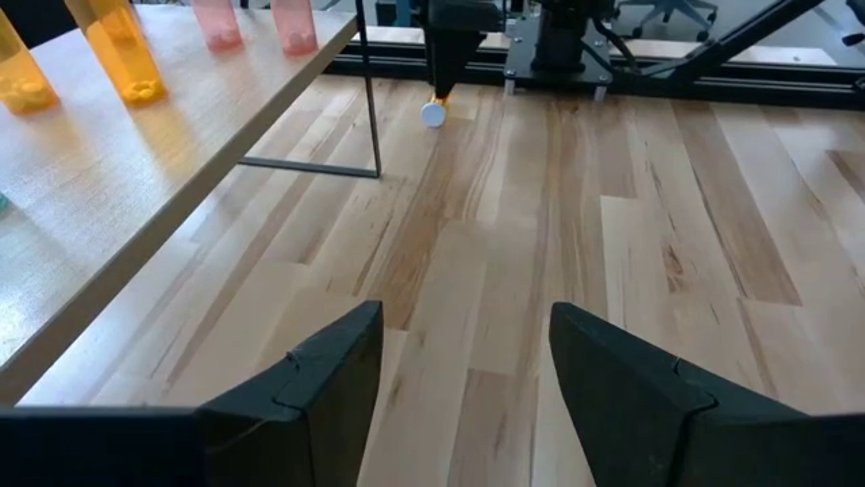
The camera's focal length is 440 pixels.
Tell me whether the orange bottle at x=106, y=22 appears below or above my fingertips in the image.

Above

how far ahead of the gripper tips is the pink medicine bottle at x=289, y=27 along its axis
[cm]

19 cm

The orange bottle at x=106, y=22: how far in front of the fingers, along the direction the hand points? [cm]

13 cm

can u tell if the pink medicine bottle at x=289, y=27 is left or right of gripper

Left

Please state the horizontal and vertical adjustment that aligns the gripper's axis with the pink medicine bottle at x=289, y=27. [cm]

Left by 10 cm and up by 9 cm

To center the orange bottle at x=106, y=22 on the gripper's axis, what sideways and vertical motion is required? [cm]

Left by 16 cm and up by 8 cm

